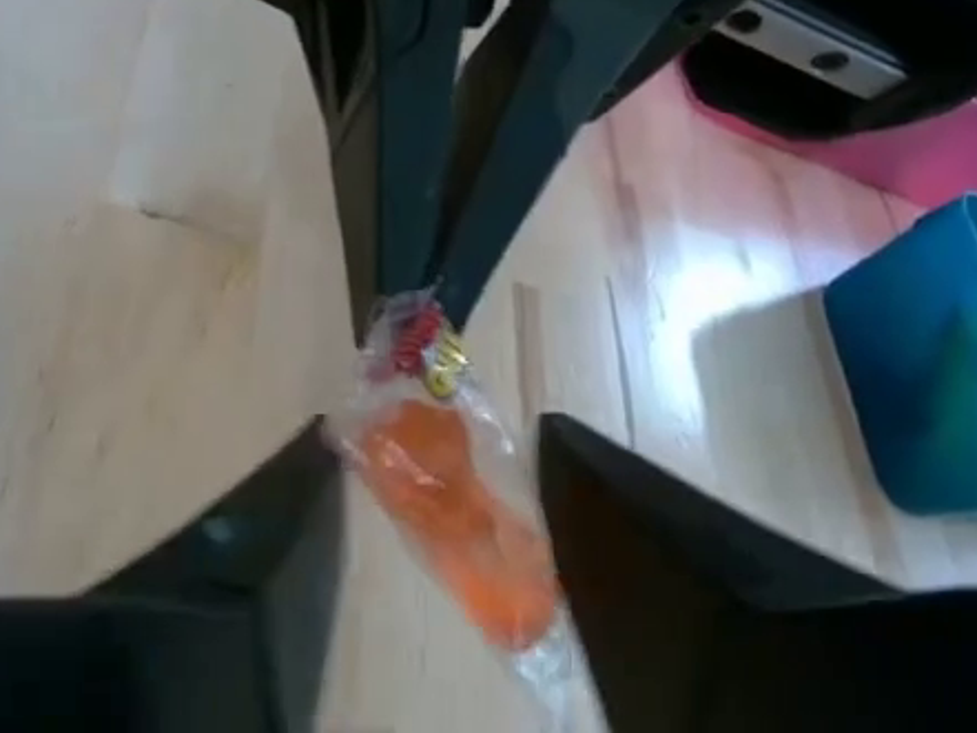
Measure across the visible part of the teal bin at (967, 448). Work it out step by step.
True size ≈ 12.2 cm
Edges: (963, 200), (963, 514)
Size in the image = 514 - 200 = 314 px
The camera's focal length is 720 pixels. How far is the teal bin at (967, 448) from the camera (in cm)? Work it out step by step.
Depth = focal length · true size / size in the image = 720 · 12.2 / 314 = 28.0 cm
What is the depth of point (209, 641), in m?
0.042
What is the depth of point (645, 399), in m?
0.256
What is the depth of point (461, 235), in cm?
9.7
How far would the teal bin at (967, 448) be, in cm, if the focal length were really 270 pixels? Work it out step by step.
Depth = focal length · true size / size in the image = 270 · 12.2 / 314 = 10.5 cm
